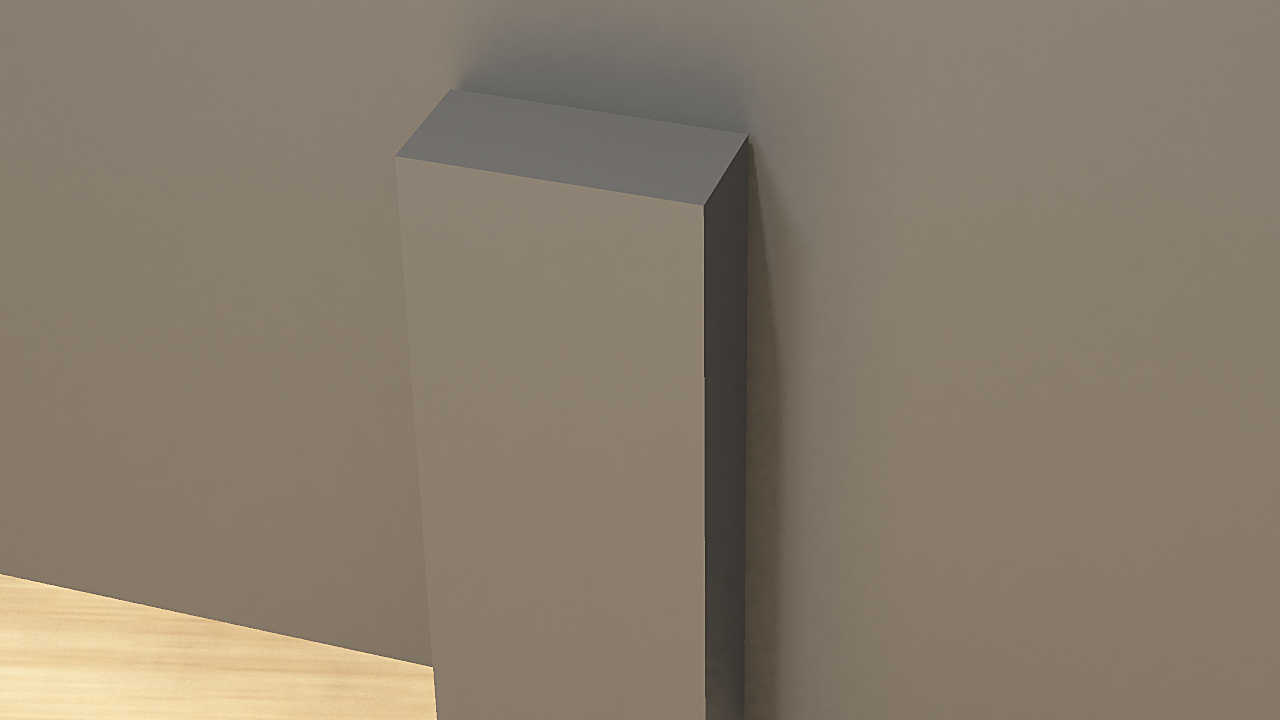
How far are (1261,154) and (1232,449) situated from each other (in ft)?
0.191

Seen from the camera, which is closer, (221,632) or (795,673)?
(795,673)

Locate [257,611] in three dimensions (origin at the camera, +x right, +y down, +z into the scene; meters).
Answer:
(-0.080, 0.053, 0.578)

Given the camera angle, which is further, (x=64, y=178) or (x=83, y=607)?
(x=83, y=607)

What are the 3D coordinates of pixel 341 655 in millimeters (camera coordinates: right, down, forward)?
(-86, 85, 795)

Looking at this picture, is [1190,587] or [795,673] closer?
[1190,587]

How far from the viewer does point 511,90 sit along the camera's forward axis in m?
0.487

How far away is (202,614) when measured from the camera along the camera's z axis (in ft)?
1.917

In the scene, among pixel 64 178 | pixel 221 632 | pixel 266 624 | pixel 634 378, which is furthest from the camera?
pixel 221 632

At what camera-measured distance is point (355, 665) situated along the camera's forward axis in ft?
2.596

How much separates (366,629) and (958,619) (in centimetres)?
12.8

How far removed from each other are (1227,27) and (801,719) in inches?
6.89

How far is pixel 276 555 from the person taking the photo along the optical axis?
56.8cm

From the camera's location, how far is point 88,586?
591 millimetres

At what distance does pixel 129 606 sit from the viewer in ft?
2.674

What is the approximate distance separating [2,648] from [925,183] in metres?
0.420

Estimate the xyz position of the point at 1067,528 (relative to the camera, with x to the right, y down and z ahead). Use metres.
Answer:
(0.077, 0.030, 0.498)

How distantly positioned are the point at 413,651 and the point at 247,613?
0.038m

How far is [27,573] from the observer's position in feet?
1.953

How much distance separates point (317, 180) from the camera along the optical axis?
20.15 inches

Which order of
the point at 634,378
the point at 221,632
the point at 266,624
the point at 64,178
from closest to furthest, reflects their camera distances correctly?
the point at 634,378 < the point at 64,178 < the point at 266,624 < the point at 221,632

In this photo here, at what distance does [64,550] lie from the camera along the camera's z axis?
23.14 inches

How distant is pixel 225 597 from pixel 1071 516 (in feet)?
0.607
